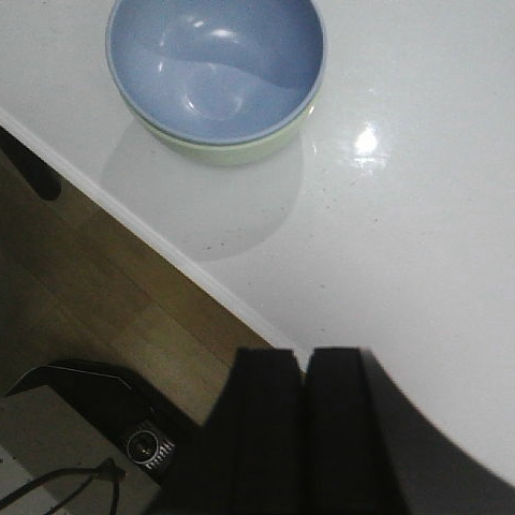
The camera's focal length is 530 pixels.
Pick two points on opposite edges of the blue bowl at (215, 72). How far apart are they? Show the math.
Physical size ≈ 12.7 cm
Opposite edges: (112, 72), (322, 72)
Size in pixels = 322 - 112 = 210 px
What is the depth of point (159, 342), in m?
1.10
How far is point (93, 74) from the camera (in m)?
0.41
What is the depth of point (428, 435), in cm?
8.4
